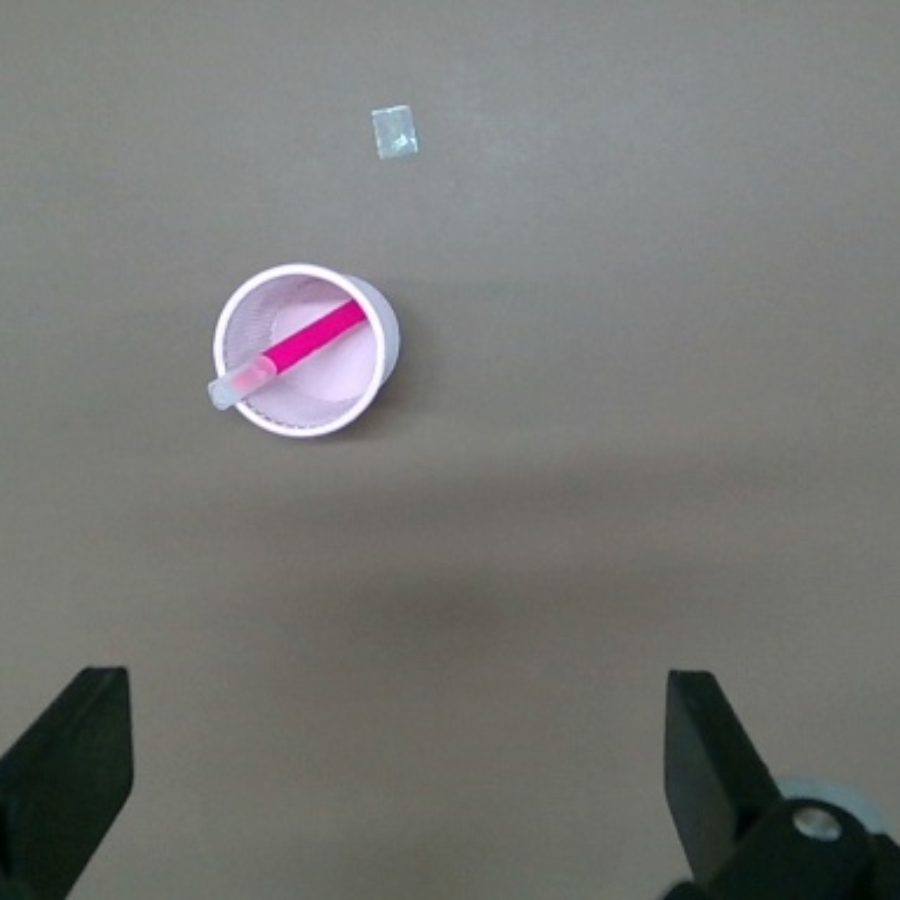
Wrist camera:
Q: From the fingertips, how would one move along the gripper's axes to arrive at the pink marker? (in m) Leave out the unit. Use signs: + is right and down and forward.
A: -0.10, -0.02, 0.31
